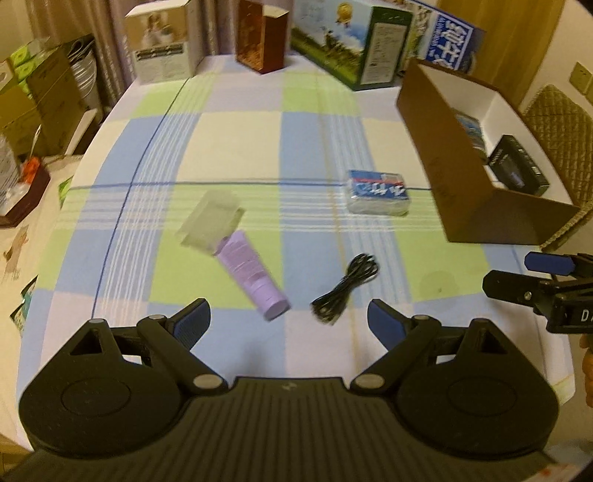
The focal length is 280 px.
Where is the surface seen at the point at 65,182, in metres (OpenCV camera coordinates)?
(-0.620, -0.146, 0.569)

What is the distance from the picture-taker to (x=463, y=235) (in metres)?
0.317

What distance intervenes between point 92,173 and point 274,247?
32.5 centimetres

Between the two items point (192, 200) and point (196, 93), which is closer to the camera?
point (192, 200)

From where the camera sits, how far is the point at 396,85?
56.0 cm

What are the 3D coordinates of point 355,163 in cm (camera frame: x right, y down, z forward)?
(9.8, -10.8, 39.8)

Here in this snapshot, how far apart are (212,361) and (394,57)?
630mm

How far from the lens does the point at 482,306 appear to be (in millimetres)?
284

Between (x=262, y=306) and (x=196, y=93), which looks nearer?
(x=262, y=306)

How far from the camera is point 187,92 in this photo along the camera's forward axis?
0.478 meters

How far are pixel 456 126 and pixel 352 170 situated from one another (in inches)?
6.29

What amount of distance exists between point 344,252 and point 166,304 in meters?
0.205

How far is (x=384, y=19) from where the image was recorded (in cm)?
37.9

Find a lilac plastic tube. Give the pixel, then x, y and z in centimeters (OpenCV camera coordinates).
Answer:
(252, 274), at (-3.6, 3.8, 26.5)

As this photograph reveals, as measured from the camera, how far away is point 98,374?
5.2cm

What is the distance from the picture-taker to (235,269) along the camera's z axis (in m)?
0.276

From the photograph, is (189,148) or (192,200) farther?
(189,148)

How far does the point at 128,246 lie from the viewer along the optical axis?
0.297 meters

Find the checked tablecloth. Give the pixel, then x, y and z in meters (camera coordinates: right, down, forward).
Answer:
[241,137], at (-0.075, -0.153, 0.409)
